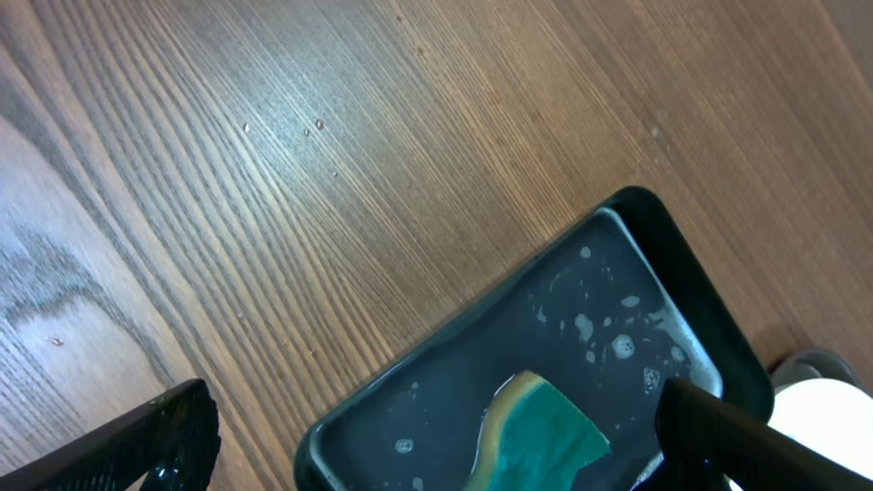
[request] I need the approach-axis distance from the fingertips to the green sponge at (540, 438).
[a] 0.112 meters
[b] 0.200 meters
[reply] a
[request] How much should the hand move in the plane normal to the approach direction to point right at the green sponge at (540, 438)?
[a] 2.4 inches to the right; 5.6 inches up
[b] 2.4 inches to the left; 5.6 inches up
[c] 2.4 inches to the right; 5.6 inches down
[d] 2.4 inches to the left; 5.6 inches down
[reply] c
